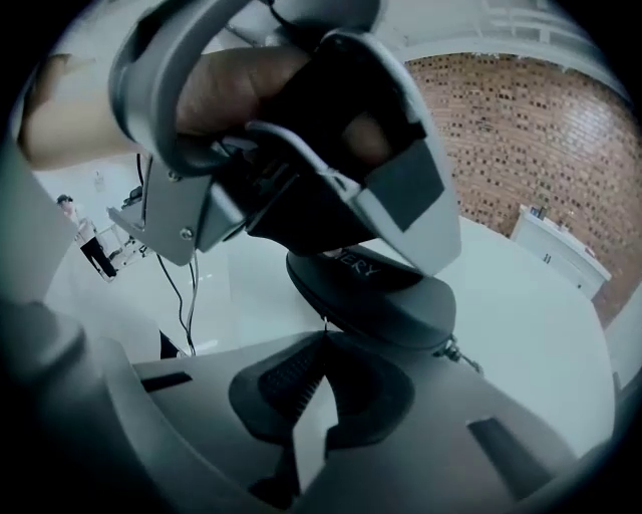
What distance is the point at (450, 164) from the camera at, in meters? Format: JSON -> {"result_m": 1.264}
